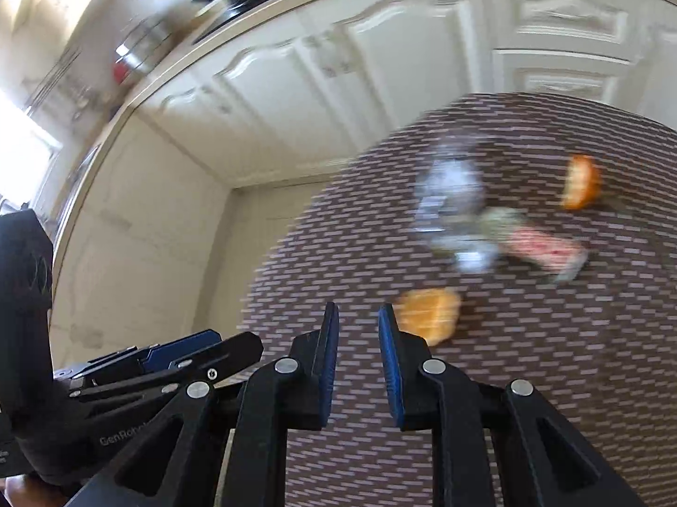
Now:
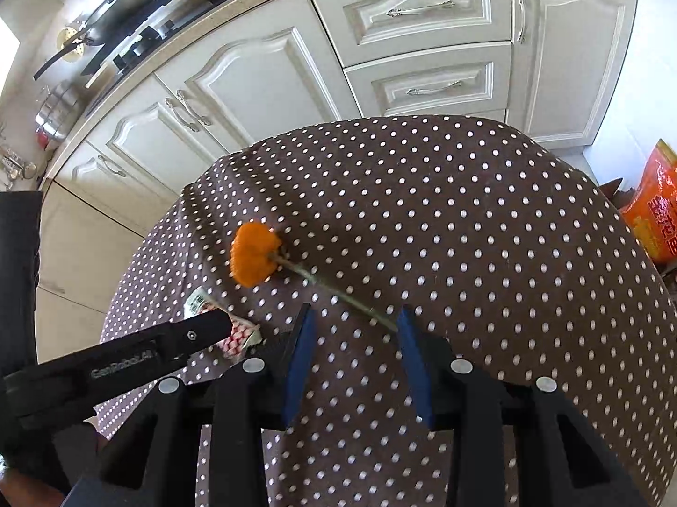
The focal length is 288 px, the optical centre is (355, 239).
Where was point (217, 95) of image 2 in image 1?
[364, 45]
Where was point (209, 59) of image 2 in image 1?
[368, 6]
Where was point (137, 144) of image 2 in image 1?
[252, 80]
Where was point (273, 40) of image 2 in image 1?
[440, 6]
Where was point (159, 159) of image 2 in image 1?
[273, 100]
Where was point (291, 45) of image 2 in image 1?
[455, 15]
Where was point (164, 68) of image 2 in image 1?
[310, 6]
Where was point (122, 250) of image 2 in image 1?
[200, 193]
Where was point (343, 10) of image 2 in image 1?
out of view
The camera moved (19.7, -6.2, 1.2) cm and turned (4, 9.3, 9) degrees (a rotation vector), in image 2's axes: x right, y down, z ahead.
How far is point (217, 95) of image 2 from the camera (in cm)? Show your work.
Match in image 1: (364, 45)
Lens distortion: too large to triangulate
Depth ≈ 58.3 cm
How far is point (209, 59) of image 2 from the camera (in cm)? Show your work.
Match in image 1: (368, 6)
Lens distortion: too large to triangulate
Depth ≈ 48.4 cm
